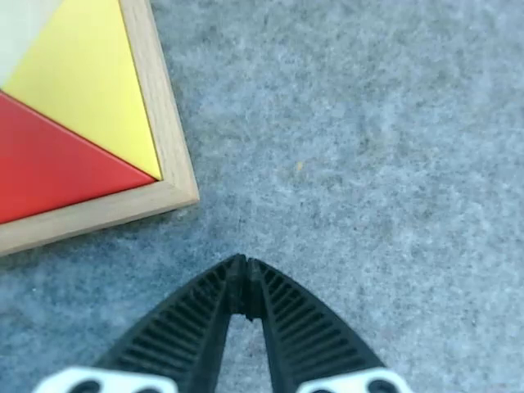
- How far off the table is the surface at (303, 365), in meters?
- ~0.054 metres
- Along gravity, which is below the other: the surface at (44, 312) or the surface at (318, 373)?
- The surface at (44, 312)
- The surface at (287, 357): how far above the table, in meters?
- ~0.052 metres
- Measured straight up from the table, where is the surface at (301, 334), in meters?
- ~0.046 metres
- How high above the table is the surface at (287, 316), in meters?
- ~0.040 metres
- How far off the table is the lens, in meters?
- ~0.139 metres
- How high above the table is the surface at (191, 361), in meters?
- ~0.052 metres
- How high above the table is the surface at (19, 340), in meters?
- ~0.000 metres
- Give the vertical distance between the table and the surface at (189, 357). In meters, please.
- ~0.051 metres
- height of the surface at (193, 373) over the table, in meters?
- ~0.056 metres
